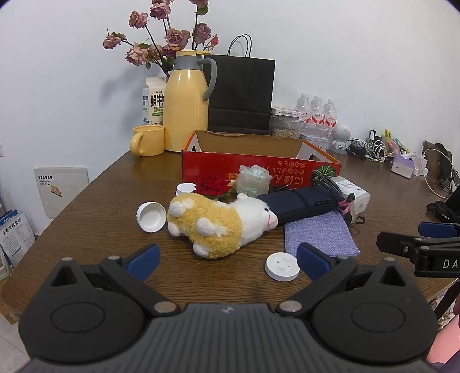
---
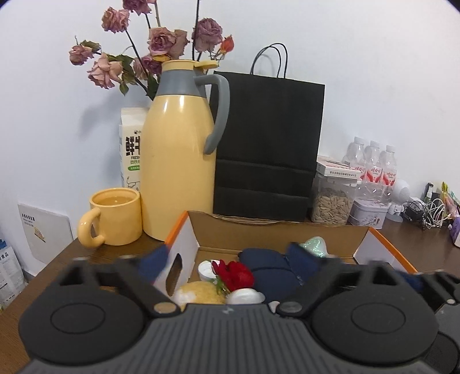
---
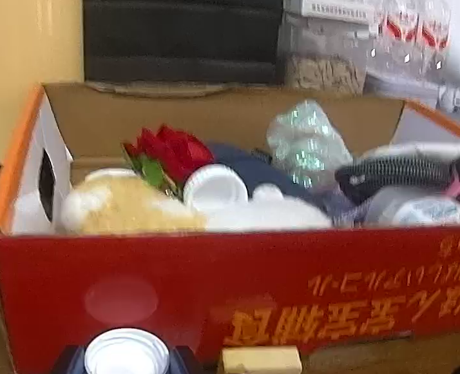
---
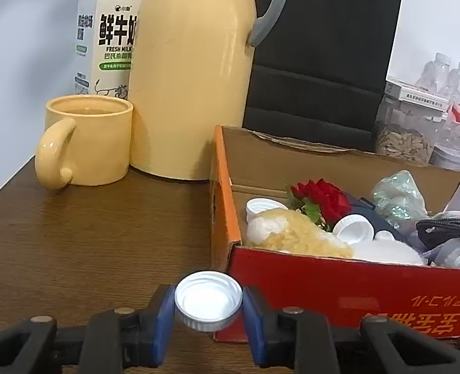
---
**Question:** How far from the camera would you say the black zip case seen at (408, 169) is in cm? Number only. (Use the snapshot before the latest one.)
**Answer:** 28.2

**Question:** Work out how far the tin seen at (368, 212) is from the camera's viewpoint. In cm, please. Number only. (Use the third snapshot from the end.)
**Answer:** 46.2

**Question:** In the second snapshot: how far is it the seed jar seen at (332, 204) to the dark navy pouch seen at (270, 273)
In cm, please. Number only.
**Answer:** 29.8

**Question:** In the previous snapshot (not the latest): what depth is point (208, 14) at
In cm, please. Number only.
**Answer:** 50.6

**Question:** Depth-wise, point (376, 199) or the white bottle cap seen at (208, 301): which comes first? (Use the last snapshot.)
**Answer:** white bottle cap seen at (208, 301)

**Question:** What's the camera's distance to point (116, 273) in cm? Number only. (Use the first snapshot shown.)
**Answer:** 7.7

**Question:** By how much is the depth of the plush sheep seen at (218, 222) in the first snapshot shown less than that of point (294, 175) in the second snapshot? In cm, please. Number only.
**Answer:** 24.7

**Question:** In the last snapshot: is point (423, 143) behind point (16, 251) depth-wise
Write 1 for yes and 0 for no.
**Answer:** 1

